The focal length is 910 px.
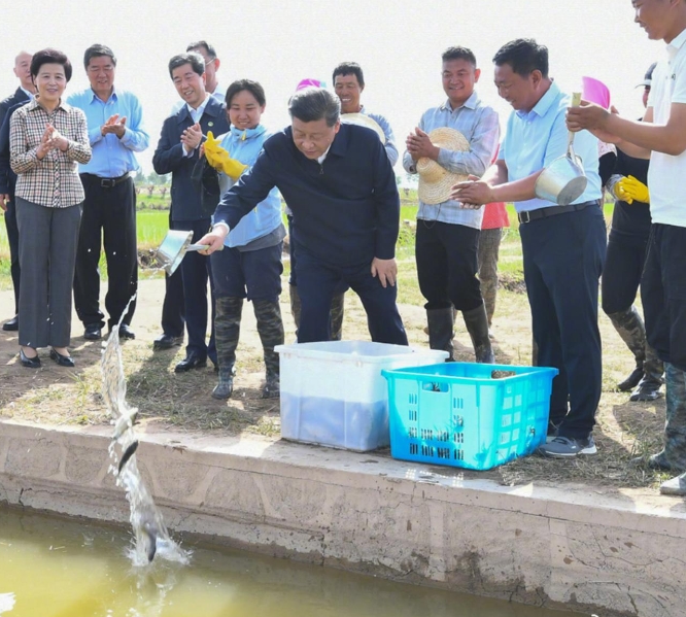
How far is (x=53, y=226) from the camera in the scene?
5.64 meters

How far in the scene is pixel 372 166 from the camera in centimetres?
431

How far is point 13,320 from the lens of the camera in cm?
686

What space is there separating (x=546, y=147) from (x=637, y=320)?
1595 millimetres

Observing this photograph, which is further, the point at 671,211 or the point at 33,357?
the point at 33,357

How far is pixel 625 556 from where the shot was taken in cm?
319

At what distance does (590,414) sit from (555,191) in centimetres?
99

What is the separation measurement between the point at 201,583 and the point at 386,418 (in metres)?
1.08

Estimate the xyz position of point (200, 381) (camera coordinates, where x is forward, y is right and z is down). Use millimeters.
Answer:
(5411, -846, 434)

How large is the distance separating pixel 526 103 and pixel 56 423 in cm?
268

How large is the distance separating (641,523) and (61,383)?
3415 millimetres

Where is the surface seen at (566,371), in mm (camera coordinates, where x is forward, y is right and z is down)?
(4096, 1001, 282)

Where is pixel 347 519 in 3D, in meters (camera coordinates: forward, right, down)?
(3.69, 0.02, 0.85)

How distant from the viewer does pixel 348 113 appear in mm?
5566

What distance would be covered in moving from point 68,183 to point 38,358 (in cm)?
111

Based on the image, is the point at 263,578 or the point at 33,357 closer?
the point at 263,578

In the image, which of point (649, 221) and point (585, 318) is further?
point (649, 221)

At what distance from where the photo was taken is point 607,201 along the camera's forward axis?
2782 centimetres

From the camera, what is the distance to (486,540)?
342cm

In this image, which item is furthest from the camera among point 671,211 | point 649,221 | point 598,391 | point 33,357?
point 33,357

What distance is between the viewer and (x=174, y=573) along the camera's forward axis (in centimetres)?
372

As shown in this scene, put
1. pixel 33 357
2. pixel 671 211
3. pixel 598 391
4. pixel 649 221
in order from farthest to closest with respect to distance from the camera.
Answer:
pixel 33 357, pixel 649 221, pixel 598 391, pixel 671 211

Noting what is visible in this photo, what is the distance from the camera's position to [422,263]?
5.16m
